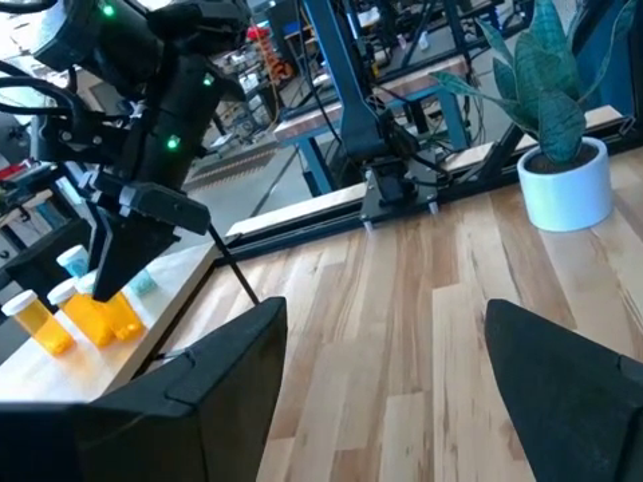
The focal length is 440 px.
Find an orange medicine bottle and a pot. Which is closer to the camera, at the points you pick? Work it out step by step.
Orange medicine bottle: at (77, 303), depth: about 37.4 cm
Pot: at (568, 196), depth: about 48.0 cm
Depths: 37.4 < 48.0
Closer to the camera: orange medicine bottle
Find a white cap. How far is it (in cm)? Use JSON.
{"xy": [14, 307], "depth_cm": 37.8}
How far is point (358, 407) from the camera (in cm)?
41.1
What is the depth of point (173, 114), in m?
0.32
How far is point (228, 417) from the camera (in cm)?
6.7
